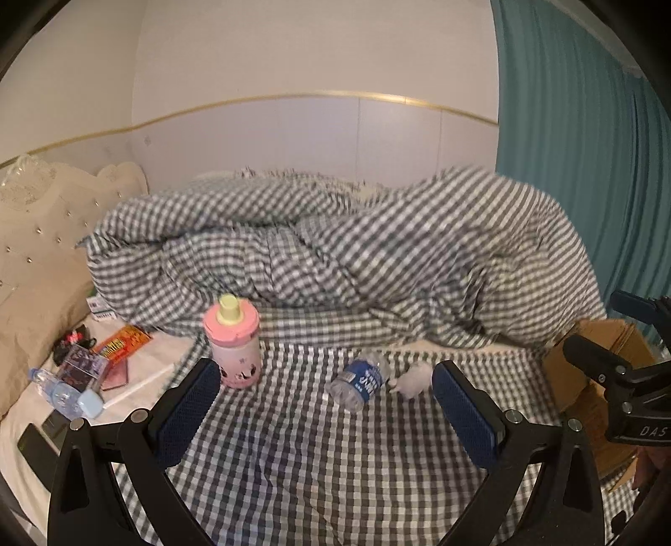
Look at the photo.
(1) depth from camera for the snack packet at pixel (122, 342)
Solution: 0.440 m.
(2) The blue label at pixel (360, 381) — depth?
Solution: 0.353 m.
(3) depth of the pink bottle at pixel (234, 345)
Solution: 0.338 m.
(4) Range to the crumpled white tissue at pixel (413, 378)?
Solution: 0.379 m.
(5) Seen from the camera, which is farther off, the point at (272, 501) or the heaped checked duvet at pixel (336, 252)?
Solution: The heaped checked duvet at pixel (336, 252).
(6) Check which of the point at (273, 268) and the point at (462, 435) is farther from the camera.
Solution: The point at (273, 268).
(7) So how far away from us is the point at (123, 302) in this picture?
Solution: 0.400 m.
